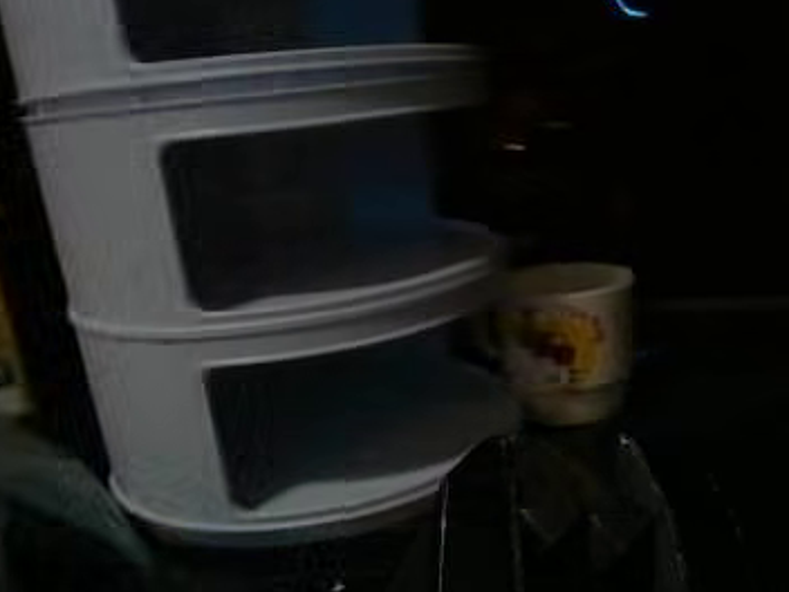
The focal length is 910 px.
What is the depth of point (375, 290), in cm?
41.9
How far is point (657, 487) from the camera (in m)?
0.085
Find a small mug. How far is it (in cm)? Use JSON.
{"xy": [561, 337], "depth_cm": 51.9}
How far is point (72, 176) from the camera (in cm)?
40.6
